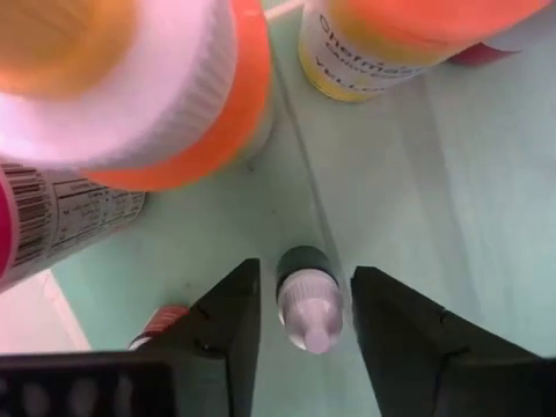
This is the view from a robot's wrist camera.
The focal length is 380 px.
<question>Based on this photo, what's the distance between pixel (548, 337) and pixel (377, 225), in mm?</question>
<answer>around 78 millimetres</answer>
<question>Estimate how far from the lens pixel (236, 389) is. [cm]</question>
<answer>around 7.0 centimetres</answer>
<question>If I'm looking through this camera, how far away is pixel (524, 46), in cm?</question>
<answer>around 9.7 centimetres</answer>
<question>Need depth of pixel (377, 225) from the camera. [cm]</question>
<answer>around 12.9 centimetres</answer>
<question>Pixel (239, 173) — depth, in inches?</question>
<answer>around 5.0 inches</answer>
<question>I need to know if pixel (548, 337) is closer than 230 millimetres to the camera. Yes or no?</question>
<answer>yes</answer>
